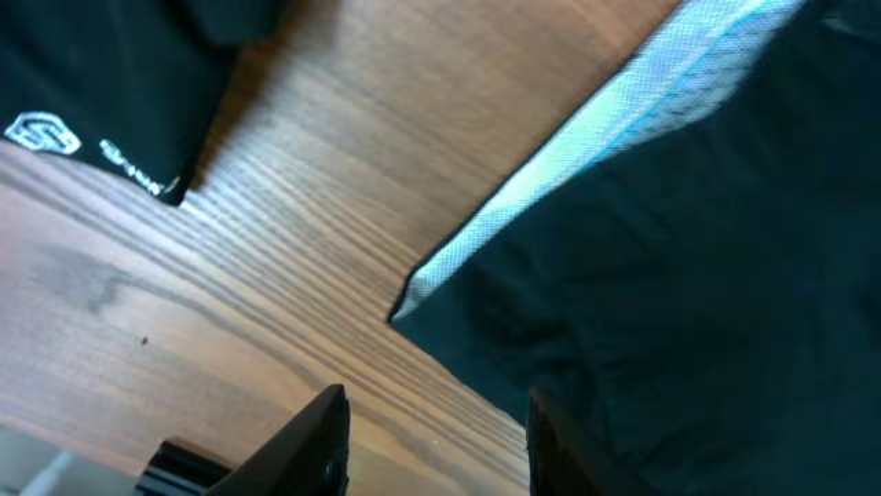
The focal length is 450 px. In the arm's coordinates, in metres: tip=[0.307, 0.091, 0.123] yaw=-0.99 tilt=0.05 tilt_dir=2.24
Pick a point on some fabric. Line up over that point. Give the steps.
Fabric: pixel (668, 298)
Spot straight below the gripper: (454, 195)
Gap right in the image ≈ 0.116 m
Gap up in the image ≈ -0.056 m
Image right, in the arm's axes = (cos(yaw), sin(yaw)) = (cos(-0.99), sin(-0.99)) = (0.549, -0.836)
Image up, in the arm's axes = (-sin(yaw), cos(yaw)) = (0.836, 0.549)
Move = gap right × image right + gap up × image up = 0.116 × (0.549, -0.836) + (-0.056) × (0.836, 0.549) = (0.017, -0.128) m
Goal = tip + move = (0.307, 0.091) + (0.017, -0.128) = (0.324, -0.037) m
Length of the move = √(0.017² + (-0.128)²) = 0.129 m
Already lined up (within 0.02 m)? 0.129 ≥ 0.02, so no
